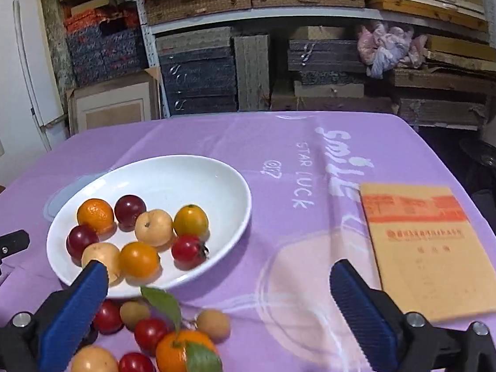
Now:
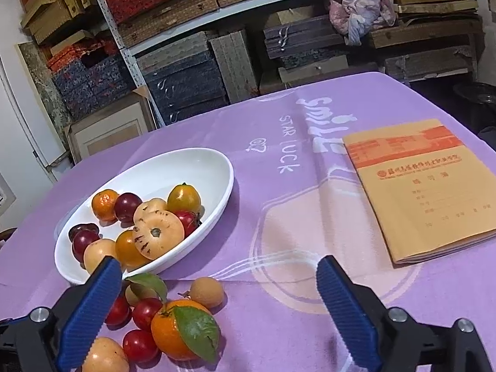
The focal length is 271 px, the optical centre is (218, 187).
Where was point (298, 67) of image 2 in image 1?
[315, 85]
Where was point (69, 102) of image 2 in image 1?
[78, 66]
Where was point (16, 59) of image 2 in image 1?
[34, 10]
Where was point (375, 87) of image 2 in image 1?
[395, 135]
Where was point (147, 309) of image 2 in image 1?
[151, 331]
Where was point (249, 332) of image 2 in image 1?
[250, 370]
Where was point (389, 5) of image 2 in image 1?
[418, 48]
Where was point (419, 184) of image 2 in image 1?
[422, 254]
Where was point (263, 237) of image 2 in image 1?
[271, 275]
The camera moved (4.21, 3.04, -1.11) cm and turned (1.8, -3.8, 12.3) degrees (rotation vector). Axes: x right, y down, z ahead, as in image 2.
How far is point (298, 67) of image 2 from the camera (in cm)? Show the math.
Match in image 1: (315, 85)
Lens distortion: too large to triangulate
Depth by eye ≈ 115.2 cm
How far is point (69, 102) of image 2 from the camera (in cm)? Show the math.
Match in image 1: (78, 66)
Lens distortion: too large to triangulate
Depth by eye ≈ 153.4 cm
